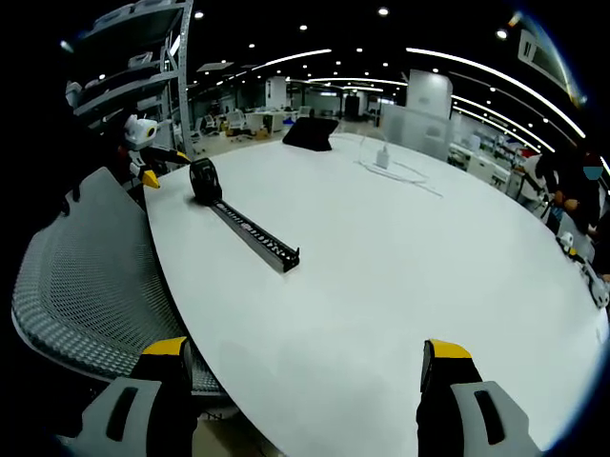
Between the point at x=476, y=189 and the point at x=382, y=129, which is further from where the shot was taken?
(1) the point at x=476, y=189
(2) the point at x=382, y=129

(2)

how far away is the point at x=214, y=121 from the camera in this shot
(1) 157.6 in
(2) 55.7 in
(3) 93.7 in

(1)

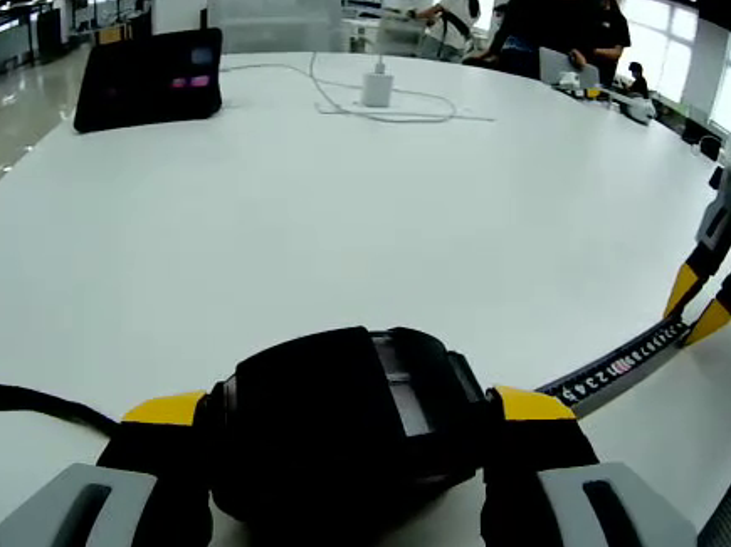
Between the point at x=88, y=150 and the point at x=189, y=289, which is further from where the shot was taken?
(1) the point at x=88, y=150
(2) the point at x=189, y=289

(1)

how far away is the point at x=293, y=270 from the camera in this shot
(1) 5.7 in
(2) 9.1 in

(2)

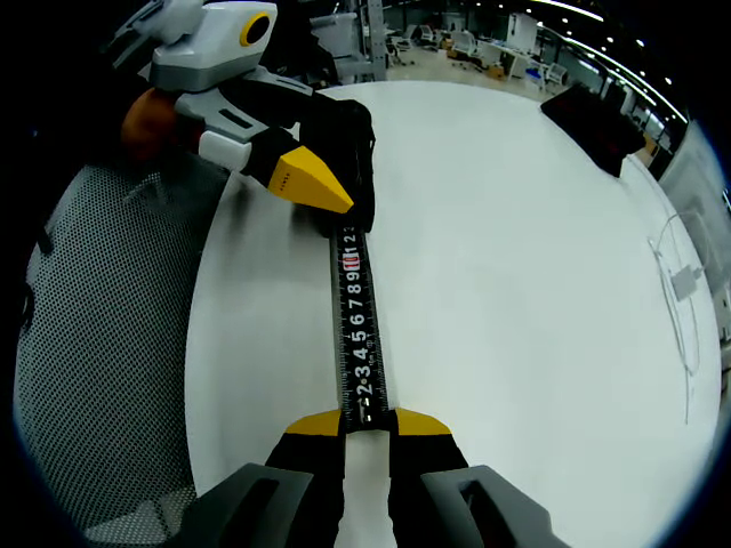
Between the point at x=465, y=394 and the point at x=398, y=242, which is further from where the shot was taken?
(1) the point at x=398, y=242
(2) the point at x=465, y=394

(1)

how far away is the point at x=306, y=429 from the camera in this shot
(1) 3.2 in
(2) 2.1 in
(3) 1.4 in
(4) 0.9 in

(1)

